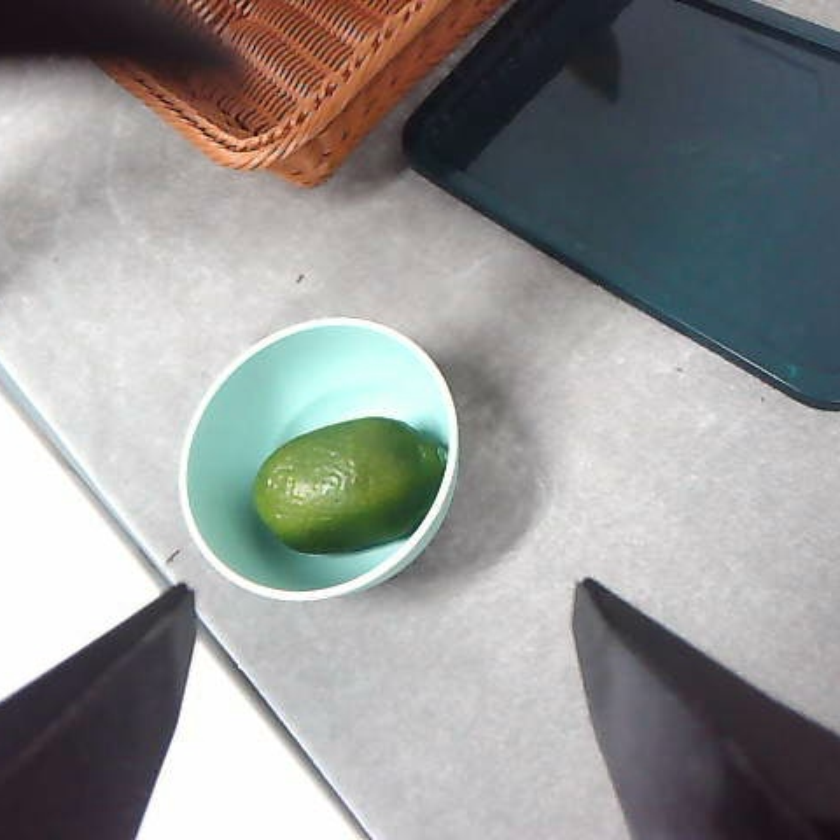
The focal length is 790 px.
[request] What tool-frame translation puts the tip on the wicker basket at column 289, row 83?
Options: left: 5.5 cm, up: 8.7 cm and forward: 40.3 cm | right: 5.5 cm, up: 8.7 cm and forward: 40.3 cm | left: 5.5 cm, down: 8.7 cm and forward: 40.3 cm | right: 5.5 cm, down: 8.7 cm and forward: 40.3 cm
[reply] left: 5.5 cm, up: 8.7 cm and forward: 40.3 cm
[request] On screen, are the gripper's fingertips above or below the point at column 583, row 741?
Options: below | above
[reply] above
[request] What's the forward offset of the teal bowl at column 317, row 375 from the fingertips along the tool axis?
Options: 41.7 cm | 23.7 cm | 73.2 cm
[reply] 23.7 cm
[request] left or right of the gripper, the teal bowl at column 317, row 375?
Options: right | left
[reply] left
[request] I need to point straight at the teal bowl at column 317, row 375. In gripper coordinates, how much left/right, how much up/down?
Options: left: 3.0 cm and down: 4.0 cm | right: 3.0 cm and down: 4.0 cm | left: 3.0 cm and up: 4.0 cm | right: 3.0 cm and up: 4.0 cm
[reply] left: 3.0 cm and down: 4.0 cm
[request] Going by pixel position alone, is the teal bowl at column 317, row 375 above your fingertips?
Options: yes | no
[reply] yes
